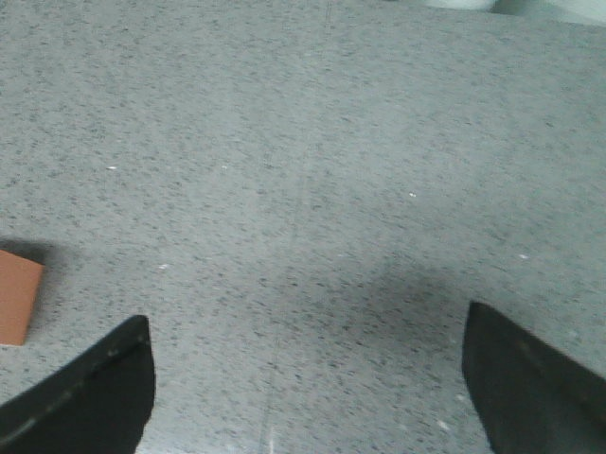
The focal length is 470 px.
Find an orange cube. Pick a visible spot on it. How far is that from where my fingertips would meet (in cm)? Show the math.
Where the fingertips would meet: pixel (311, 343), depth: about 11.7 cm
Orange cube: pixel (19, 296), depth: about 32.7 cm
Ahead = object depth - fingertip depth = 32.7 - 11.7 = 21.0 cm
Right of the fingertips: about -19.8 cm
Down from the fingertips: about 2.4 cm
Straight-line distance = sqrt(ahead^2 + right^2 + down^2) = sqrt(21.0^2 + (-19.8)^2 + 2.4^2) = 29.0 cm
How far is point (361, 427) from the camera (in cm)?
32.4
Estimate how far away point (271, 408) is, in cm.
32.7
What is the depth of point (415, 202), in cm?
37.9
